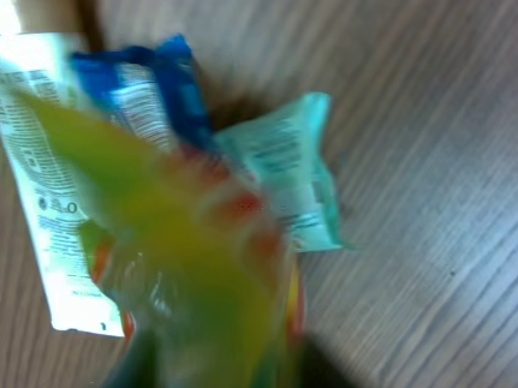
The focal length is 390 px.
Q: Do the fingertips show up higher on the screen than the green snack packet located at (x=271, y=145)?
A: no
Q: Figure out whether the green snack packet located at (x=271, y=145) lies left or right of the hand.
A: right
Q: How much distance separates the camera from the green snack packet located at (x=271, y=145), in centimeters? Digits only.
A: 18.3
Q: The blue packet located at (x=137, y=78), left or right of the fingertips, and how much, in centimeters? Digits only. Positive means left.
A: 4.1
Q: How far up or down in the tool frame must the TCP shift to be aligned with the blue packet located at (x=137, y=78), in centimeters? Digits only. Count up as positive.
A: 5.2
